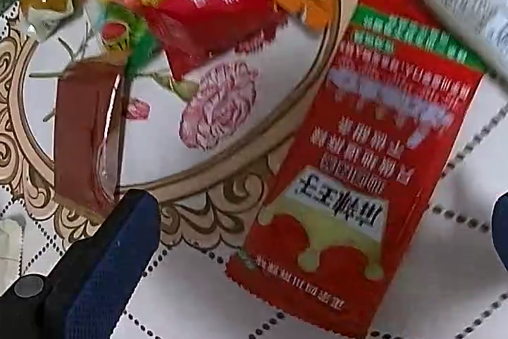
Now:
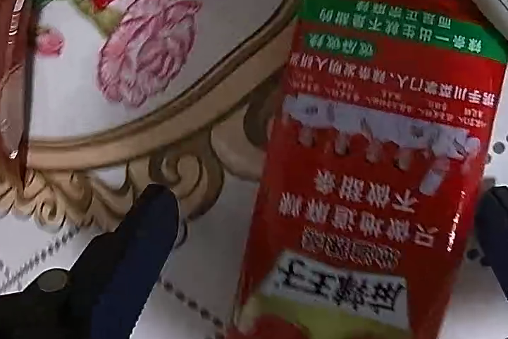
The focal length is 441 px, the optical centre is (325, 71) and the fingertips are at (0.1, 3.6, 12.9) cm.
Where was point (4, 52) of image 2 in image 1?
[104, 120]
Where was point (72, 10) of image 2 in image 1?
[155, 84]
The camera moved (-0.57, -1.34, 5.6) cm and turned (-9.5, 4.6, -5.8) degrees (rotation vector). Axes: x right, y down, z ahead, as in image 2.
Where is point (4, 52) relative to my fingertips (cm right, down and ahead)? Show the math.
Same point in image 1: (104, 120)
Lens distortion: too large to triangulate
Estimated depth: about 13.3 cm
Right of the camera: about -12.1 cm
Down from the camera: about -0.7 cm
Offset = (right, down, depth) - fingertips = (-12.1, -0.7, 13.3) - (0.1, 3.6, 12.9) = (-12.2, -4.3, 0.4) cm
Would the fingertips close on that exact spot? no
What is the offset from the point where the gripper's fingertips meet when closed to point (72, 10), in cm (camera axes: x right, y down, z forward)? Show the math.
Same point in image 1: (155, 84)
Lens distortion: too large to triangulate
Estimated depth: about 13.2 cm
Right of the camera: about -8.7 cm
Down from the camera: about -2.1 cm
Offset = (right, down, depth) - fingertips = (-8.7, -2.1, 13.2) - (0.1, 3.6, 12.9) = (-8.8, -5.7, 0.3) cm
Would the fingertips close on that exact spot? no
